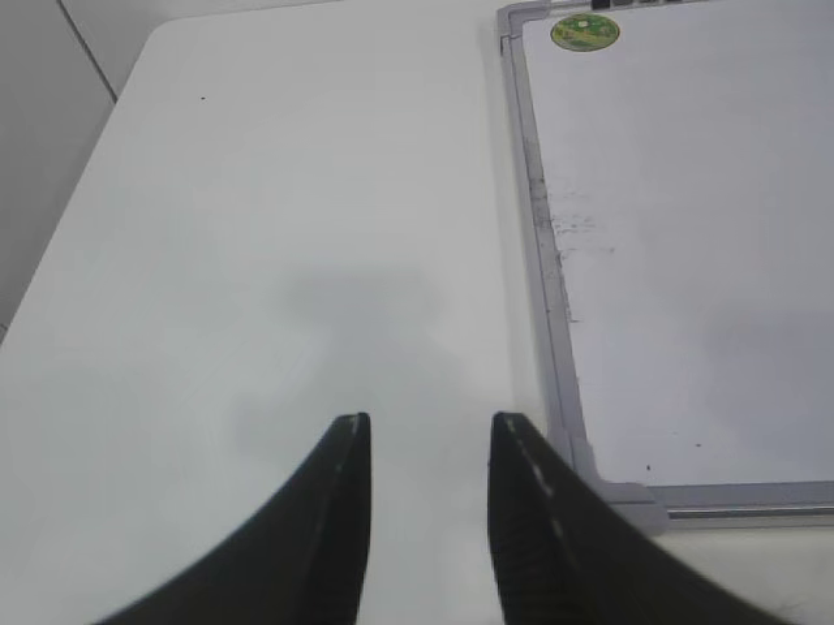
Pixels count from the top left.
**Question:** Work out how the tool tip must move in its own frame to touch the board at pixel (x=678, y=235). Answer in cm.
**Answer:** right: 15.1, then down: 3.0, then forward: 27.1

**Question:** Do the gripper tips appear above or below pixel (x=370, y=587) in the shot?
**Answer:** above

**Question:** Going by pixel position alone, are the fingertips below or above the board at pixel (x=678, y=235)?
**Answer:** below

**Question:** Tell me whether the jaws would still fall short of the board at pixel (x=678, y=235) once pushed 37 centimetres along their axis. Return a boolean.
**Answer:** false

